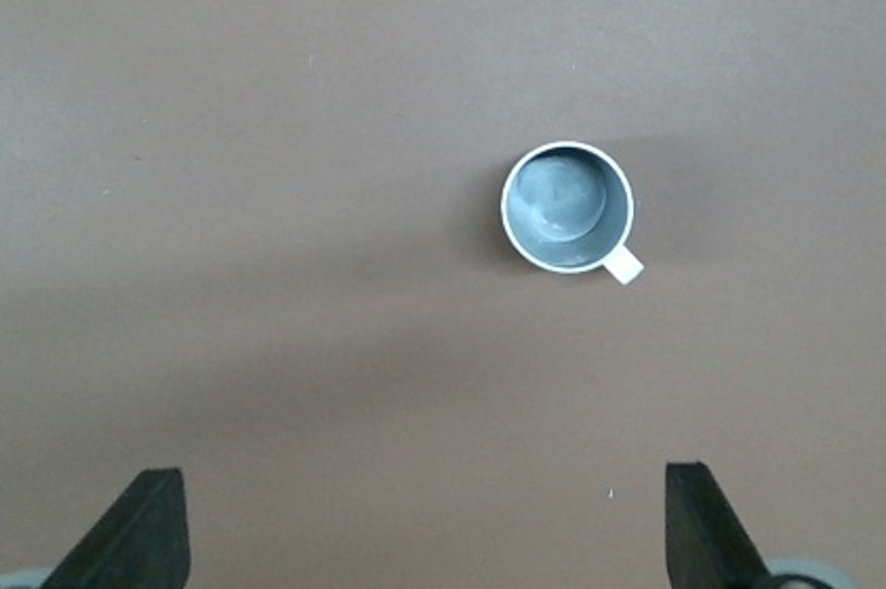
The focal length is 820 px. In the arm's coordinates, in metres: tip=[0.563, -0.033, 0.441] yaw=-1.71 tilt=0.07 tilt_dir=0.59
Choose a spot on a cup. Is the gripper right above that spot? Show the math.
Cup: at (569, 209)
Where the gripper would land: (492, 226)
Gap right in the picture ≈ 0.056 m
Gap up in the picture ≈ 0.013 m
Picture right, in the arm's axes = (cos(yaw), sin(yaw)) = (cos(-1.71), sin(-1.71)) = (-0.139, -0.990)
Picture up, in the arm's axes = (-sin(yaw), cos(yaw)) = (0.990, -0.139)
Move = gap right * picture right + gap up * picture up = 0.056 * (-0.139, -0.990) + 0.013 * (0.990, -0.139) = (0.005, -0.057) m
New position = tip + move = (0.563, -0.033) + (0.005, -0.057) = (0.568, -0.090) m
Distance to move = sqrt(0.005^2 + (-0.057)^2) = 0.057 m
Lined up (within 0.02 m)? 0.057 >= 0.02, so no
